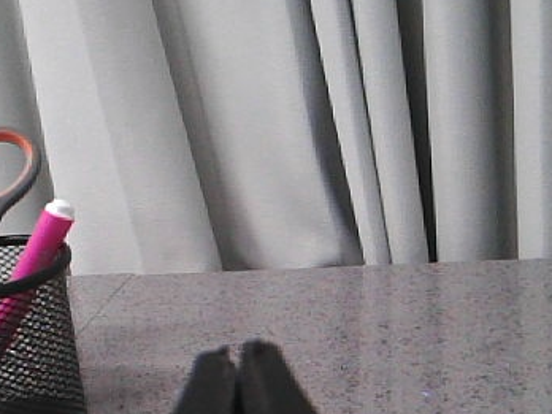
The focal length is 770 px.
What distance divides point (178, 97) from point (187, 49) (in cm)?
3.9

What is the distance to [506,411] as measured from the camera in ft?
1.264

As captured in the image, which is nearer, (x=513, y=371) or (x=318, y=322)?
(x=513, y=371)

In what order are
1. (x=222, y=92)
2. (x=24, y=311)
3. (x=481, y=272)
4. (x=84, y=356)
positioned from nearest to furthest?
(x=24, y=311) → (x=84, y=356) → (x=481, y=272) → (x=222, y=92)

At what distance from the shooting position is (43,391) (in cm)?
36.4

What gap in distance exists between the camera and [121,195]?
61.5cm

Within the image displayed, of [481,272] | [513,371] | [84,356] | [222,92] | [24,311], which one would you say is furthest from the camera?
[222,92]

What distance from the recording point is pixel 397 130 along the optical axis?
58.5 centimetres

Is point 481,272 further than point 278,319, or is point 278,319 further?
point 481,272

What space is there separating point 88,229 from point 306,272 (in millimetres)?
187

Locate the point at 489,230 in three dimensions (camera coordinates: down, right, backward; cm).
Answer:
(1.8, 16.3, -60.4)

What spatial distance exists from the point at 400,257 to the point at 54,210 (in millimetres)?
315

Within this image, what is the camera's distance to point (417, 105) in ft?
1.947

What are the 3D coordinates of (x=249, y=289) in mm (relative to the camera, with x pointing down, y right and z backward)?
(61, -20, -577)

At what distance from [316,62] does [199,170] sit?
13.1 cm

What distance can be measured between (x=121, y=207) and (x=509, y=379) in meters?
0.332

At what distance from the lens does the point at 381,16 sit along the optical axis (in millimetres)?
559

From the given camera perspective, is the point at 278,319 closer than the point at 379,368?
No

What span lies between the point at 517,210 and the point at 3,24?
435 millimetres

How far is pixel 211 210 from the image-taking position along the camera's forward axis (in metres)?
0.643

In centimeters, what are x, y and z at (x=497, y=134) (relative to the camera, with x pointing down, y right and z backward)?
(-5.4, 16.4, -58.7)

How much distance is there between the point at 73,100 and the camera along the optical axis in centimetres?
60.3

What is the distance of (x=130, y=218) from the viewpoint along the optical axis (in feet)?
2.033
